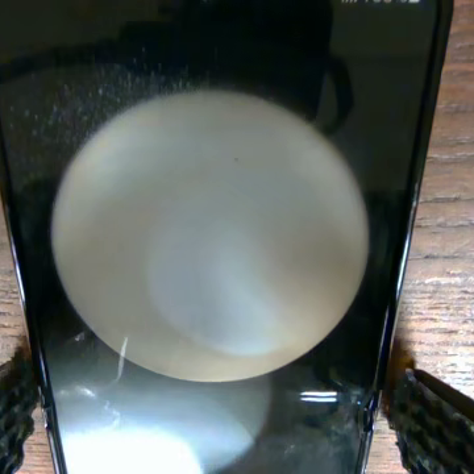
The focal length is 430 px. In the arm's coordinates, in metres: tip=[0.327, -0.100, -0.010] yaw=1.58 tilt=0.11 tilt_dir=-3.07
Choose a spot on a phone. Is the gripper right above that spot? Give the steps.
Phone: pixel (340, 58)
Going straight down, the gripper lands at: (217, 389)
Offset right in the image ≈ 0.020 m
Offset up in the image ≈ 0.068 m
Image right, in the arm's axes = (cos(yaw), sin(yaw)) = (cos(1.58), sin(1.58)) = (-0.009, 1.000)
Image up, in the arm's axes = (-sin(yaw), cos(yaw)) = (-1.000, -0.009)
Move = offset right × image right + offset up × image up = 0.020 × (-0.009, 1.000) + 0.068 × (-1.000, -0.009) = (-0.068, 0.019) m
New position = tip + move = (0.327, -0.100) + (-0.068, 0.019) = (0.259, -0.081) m
Length of the move = √((-0.068)² + 0.019²) = 0.071 m
Lined up (within 0.02 m)? 0.071 ≥ 0.02, so no
